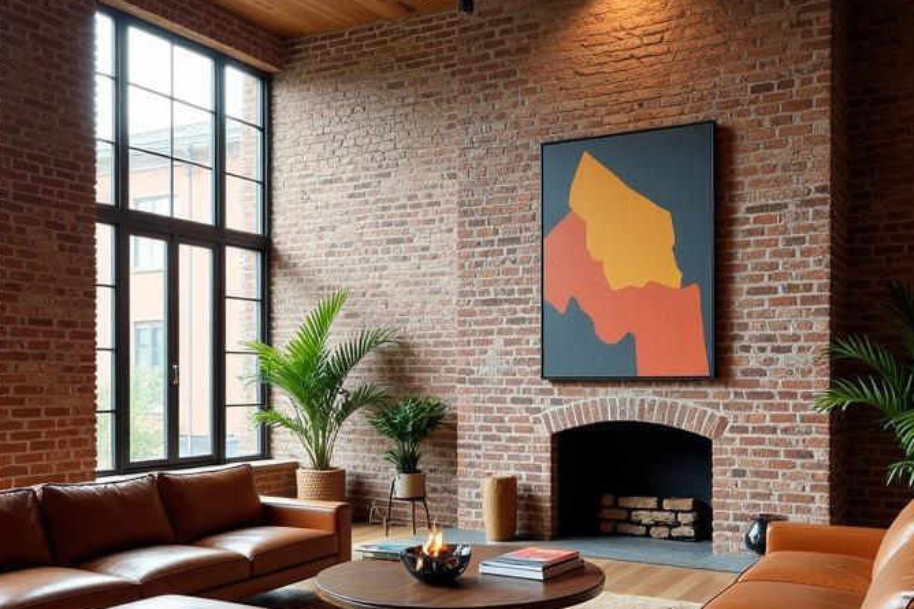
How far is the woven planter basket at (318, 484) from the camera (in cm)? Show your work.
Endpoints: (296, 484), (346, 484)
Physical size ≈ 37.1 cm
Apparent size = 346 − 296 = 50 px
Focal length ≈ 990 px
Depth = focal length × physical size ÷ apparent size = 990 × 37.1 ÷ 50 = 734.6 cm
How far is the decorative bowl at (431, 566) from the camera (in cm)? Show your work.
Endpoints: (399, 559), (471, 558)
Physical size ≈ 26.6 cm
Apparent size = √((471 − 399)² + (559 − 558)²) = 72 px
Depth = focal length × physical size ÷ apparent size = 990 × 26.6 ÷ 72 = 365.8 cm
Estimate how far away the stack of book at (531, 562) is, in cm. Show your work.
Endpoints: (478, 564), (583, 564)
Physical size ≈ 40.6 cm
Apparent size = 583 − 478 = 105 px
Depth = focal length × physical size ÷ apparent size = 990 × 40.6 ÷ 105 = 382.8 cm
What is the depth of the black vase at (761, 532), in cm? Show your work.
Endpoints: (767, 513), (751, 553)
Physical size ≈ 24.2 cm
Apparent size = √((767 − 751)² + (553 − 513)²) = 43 px
Depth = focal length × physical size ÷ apparent size = 990 × 24.2 ÷ 43 = 557.2 cm
